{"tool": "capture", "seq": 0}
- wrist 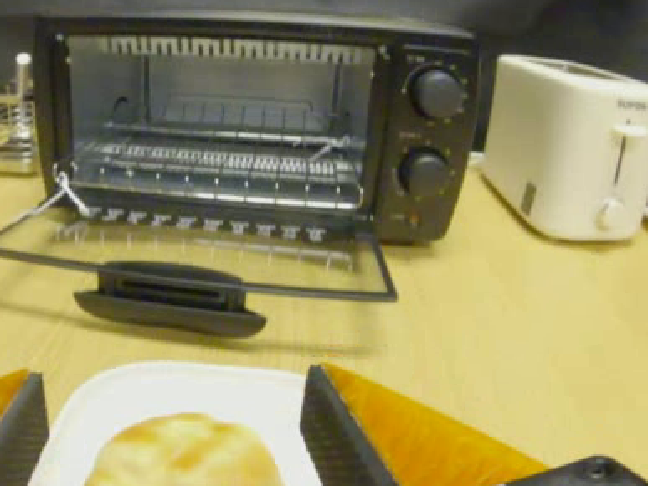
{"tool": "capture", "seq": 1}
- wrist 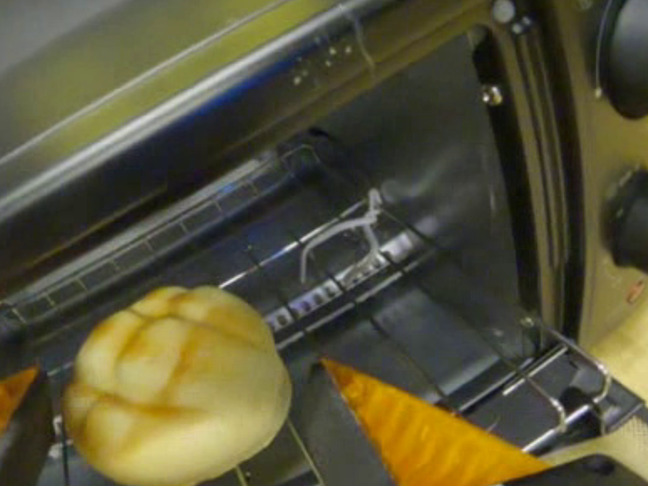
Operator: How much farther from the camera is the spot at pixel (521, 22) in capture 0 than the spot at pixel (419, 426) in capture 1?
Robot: 0.634 m
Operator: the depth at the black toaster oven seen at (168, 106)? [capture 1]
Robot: 0.082 m
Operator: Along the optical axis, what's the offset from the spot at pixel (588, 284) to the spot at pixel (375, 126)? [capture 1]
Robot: 0.052 m
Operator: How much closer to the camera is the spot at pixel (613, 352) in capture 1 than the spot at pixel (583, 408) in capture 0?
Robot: 0.058 m
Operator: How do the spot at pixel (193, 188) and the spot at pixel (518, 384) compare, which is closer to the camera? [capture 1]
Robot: the spot at pixel (193, 188)
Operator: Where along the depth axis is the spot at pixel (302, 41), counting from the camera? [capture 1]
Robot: 0.085 m
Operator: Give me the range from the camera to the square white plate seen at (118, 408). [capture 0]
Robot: 0.242 m
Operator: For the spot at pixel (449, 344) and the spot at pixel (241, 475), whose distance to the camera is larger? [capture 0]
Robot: the spot at pixel (449, 344)
